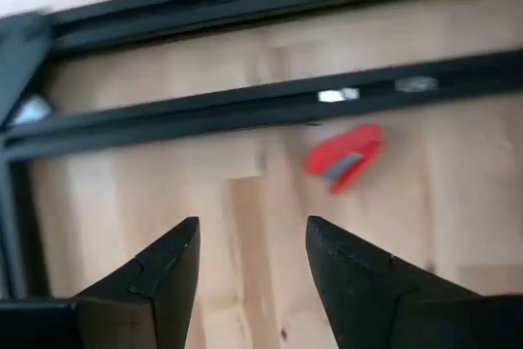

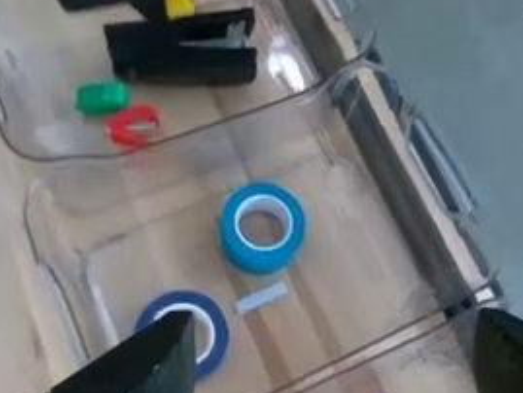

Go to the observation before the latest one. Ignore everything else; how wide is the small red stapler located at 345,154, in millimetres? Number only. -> 23
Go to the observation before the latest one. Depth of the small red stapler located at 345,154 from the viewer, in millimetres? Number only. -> 158
